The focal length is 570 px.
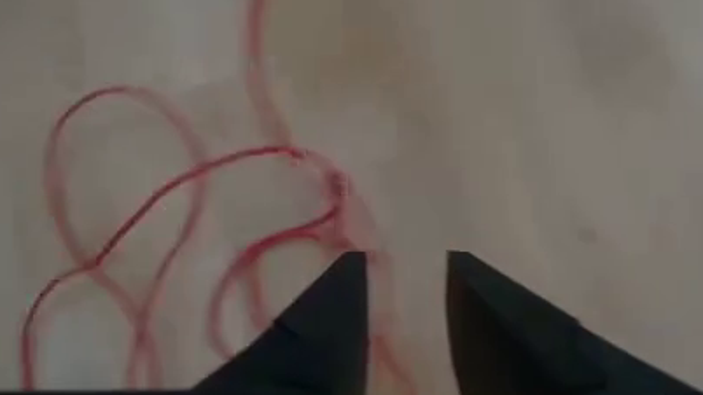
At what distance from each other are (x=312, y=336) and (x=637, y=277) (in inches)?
8.06

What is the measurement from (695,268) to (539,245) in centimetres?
6.5

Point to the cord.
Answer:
[179, 236]

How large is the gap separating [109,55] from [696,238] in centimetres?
27.2

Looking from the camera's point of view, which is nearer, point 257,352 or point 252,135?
point 257,352

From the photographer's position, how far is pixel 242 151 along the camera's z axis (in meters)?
0.249

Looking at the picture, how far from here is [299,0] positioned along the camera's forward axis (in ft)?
0.873

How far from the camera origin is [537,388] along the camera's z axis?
2.58 inches

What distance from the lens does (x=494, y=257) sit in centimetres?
23.7

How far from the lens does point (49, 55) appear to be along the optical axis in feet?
0.858

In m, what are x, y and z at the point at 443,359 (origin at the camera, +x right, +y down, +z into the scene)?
(0.037, 0.064, 0.228)

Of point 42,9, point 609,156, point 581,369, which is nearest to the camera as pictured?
point 581,369

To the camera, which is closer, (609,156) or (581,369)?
(581,369)

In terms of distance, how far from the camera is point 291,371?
0.062m

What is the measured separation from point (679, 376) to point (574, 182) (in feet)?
0.283

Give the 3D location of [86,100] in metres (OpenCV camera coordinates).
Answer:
(-0.120, -0.044, 0.256)

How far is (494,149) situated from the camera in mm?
248

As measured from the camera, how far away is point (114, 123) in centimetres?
25.3
